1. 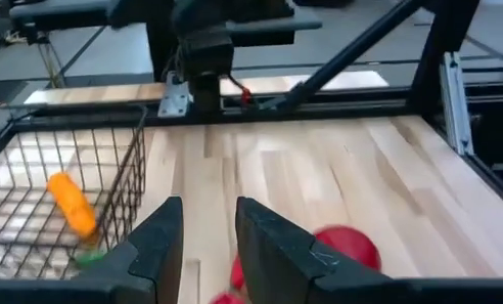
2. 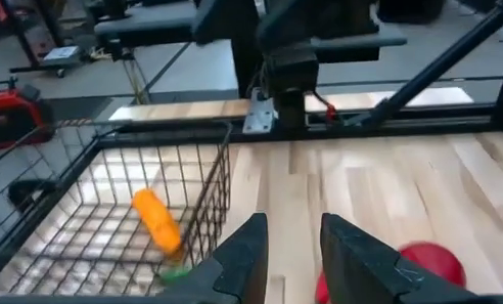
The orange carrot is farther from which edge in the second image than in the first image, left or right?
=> Left
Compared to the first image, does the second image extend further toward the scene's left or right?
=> Left
